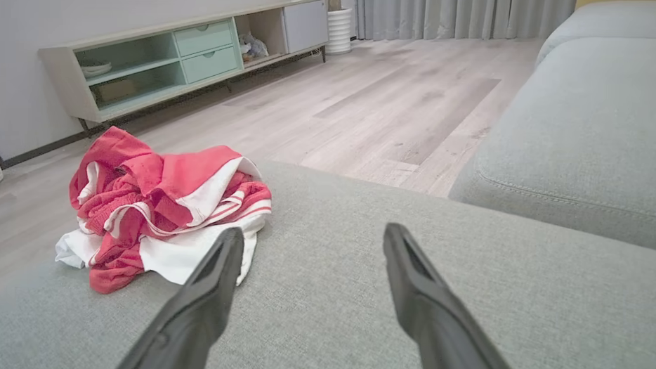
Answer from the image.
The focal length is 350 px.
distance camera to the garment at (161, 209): 34.7 cm
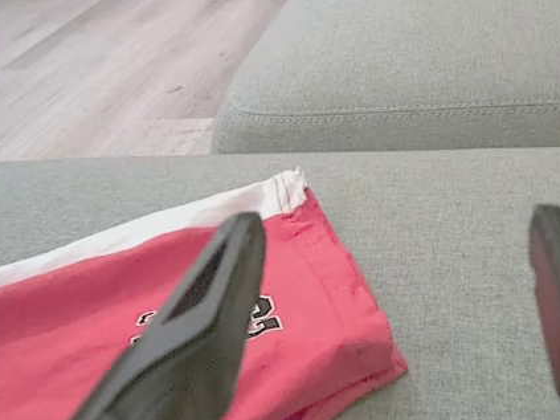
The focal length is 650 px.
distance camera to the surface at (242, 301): 10.2 cm
